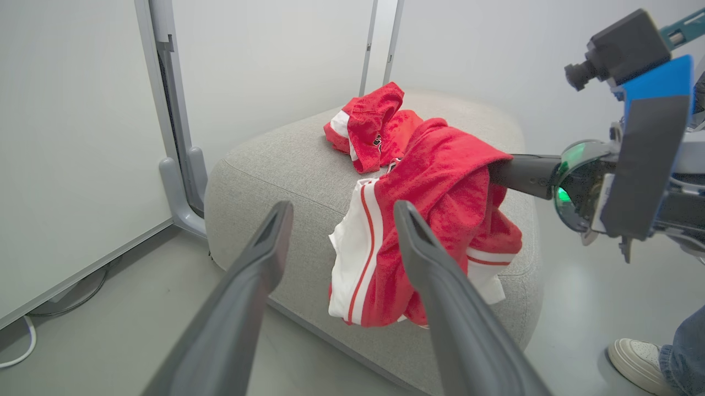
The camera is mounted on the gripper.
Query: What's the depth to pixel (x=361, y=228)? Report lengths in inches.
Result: 8.8 in
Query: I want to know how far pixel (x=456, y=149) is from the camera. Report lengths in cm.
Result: 17.4 cm
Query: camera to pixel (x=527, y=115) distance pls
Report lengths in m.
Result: 1.129 m
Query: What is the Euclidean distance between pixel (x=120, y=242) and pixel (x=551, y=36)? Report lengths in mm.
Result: 1514 mm
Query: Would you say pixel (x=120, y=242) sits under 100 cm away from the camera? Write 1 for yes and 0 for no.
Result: 1
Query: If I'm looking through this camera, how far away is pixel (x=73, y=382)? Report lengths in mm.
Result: 422 mm
